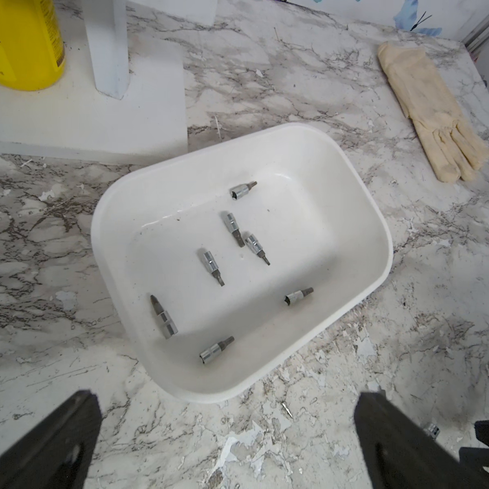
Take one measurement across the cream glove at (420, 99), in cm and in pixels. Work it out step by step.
Real size ≈ 24.6 cm
Opposite edges: (384, 43), (472, 178)
Size in pixels = √((472 − 384)² + (178 − 43)²) = 161 px
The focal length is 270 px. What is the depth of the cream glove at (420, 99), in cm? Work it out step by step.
Distance = focal length × real size / size in pixels = 270 × 24.6 / 161 = 41.3 cm
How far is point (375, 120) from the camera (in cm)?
41.0
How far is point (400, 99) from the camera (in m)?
0.432
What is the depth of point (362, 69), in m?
0.440
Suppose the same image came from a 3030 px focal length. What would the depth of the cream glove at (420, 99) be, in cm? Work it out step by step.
Distance = focal length × real size / size in pixels = 3030 × 24.6 / 161 = 463.0 cm
